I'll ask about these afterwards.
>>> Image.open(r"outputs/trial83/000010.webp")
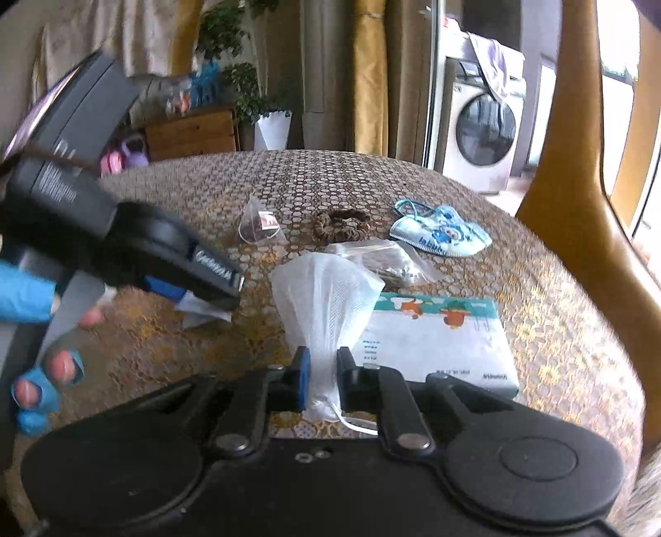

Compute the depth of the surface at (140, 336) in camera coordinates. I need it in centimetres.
22.1 cm
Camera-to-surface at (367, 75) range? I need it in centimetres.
124.9 cm
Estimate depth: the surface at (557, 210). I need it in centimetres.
50.7 cm
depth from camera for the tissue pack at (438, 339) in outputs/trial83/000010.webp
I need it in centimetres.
19.1 cm
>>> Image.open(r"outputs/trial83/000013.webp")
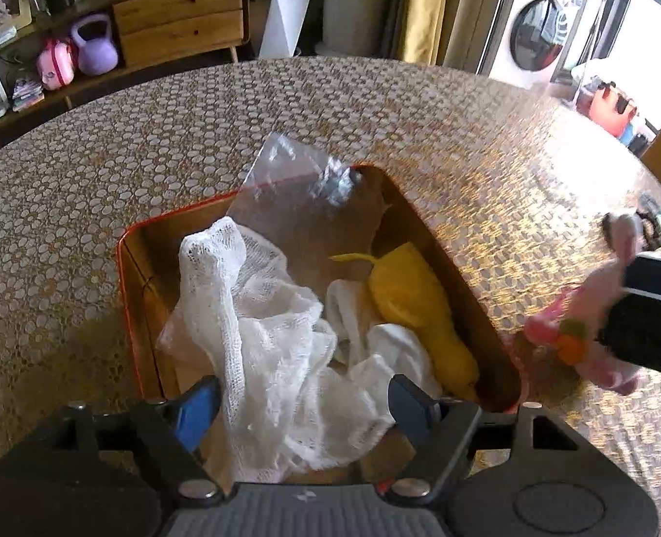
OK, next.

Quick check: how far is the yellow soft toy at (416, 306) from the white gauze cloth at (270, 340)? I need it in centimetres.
9.5 cm
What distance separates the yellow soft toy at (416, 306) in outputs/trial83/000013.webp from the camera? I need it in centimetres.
21.0 cm
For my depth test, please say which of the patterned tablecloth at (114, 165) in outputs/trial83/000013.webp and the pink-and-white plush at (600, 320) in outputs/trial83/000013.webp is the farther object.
the patterned tablecloth
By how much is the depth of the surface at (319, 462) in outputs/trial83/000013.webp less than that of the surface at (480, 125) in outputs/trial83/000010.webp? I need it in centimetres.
130.5 cm
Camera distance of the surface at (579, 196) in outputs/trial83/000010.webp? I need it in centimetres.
44.7 cm
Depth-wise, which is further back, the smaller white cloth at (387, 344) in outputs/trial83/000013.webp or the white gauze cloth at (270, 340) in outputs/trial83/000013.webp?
the smaller white cloth
